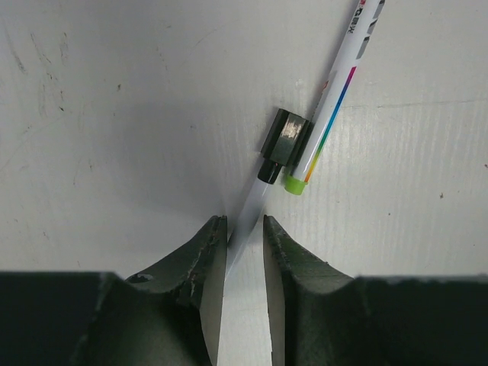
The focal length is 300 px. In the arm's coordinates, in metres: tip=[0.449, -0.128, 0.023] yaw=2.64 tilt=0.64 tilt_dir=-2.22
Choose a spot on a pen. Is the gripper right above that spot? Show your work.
Pen: at (364, 18)
Where the gripper would land: (244, 220)
Offset right in the picture ≈ 0.049 m
Offset up in the picture ≈ 0.091 m
Picture right, in the arm's axes = (cos(yaw), sin(yaw)) = (cos(2.64), sin(2.64)) = (-0.877, 0.481)
Picture up, in the arm's axes = (-sin(yaw), cos(yaw)) = (-0.481, -0.877)
Move = offset right * picture right + offset up * picture up = 0.049 * (-0.877, 0.481) + 0.091 * (-0.481, -0.877) = (-0.087, -0.056) m
Target = tip + move = (0.449, -0.128) + (-0.087, -0.056) = (0.362, -0.184) m
Length of the move = sqrt((-0.087)^2 + (-0.056)^2) = 0.103 m
Lined up (within 0.02 m)? 0.103 >= 0.02, so no
